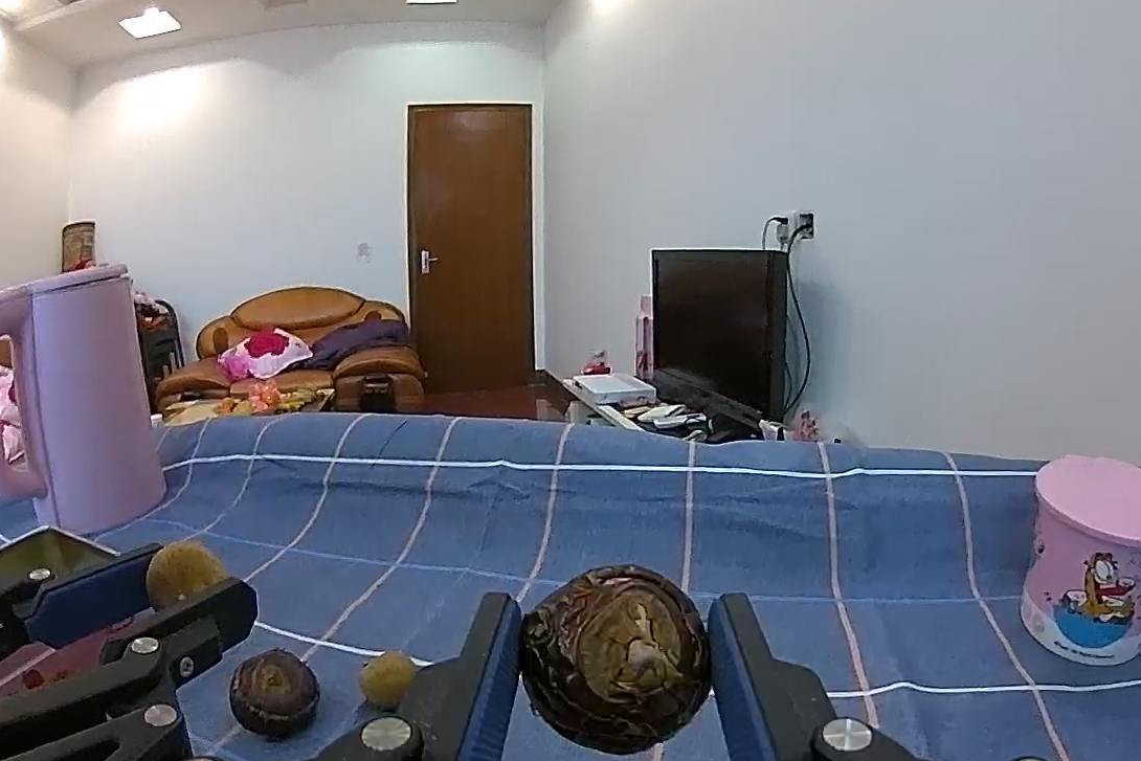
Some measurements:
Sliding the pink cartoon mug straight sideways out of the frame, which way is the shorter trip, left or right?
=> right
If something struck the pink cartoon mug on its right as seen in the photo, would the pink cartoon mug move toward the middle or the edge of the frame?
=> the middle
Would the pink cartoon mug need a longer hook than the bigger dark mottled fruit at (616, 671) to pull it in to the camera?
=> yes
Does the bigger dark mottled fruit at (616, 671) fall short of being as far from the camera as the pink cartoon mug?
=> yes
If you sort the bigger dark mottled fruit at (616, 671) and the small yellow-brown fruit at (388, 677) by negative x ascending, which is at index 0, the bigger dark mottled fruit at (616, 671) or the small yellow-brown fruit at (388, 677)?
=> the bigger dark mottled fruit
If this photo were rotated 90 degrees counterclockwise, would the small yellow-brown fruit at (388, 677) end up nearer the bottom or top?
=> bottom
